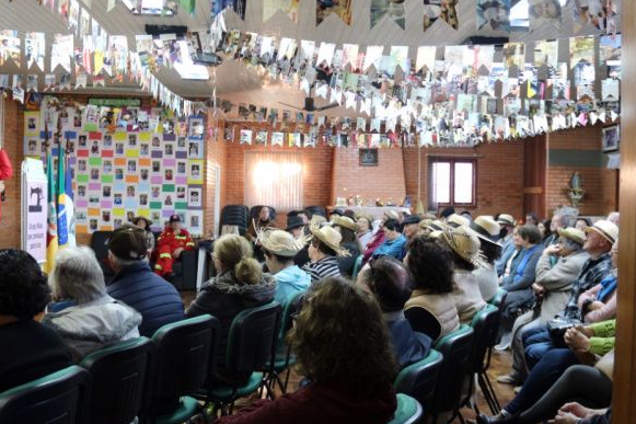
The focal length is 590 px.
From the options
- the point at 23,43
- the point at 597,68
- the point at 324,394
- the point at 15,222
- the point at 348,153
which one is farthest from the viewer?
the point at 348,153

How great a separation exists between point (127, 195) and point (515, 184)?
9.28 metres

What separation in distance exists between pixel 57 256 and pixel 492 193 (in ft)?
43.7

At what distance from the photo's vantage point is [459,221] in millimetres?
6549

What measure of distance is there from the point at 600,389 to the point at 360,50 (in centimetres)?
502

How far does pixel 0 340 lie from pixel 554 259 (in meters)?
4.34

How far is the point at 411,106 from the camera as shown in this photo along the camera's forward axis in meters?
9.46

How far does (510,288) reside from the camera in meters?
5.54

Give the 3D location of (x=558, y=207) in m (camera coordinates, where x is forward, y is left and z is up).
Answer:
(11.43, -4.75, 0.09)

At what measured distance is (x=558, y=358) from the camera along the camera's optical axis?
313 cm

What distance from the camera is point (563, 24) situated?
576 cm

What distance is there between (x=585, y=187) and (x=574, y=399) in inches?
383

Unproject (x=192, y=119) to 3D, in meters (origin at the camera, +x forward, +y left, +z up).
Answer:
(10.72, 2.24, 1.64)

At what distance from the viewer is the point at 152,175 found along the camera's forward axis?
426 inches

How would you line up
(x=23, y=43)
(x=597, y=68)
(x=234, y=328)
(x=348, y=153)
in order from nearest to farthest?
(x=234, y=328)
(x=597, y=68)
(x=23, y=43)
(x=348, y=153)

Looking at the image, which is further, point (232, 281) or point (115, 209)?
point (115, 209)

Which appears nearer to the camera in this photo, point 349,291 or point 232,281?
point 349,291

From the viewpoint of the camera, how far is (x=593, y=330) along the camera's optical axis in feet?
10.1

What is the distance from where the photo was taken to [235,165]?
46.4ft

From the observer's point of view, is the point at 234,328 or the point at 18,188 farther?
the point at 18,188

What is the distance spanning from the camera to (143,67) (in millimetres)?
7064

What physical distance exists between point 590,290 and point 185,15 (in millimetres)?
4514

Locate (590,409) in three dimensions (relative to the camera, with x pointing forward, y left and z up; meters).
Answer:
(2.51, -1.19, -0.86)
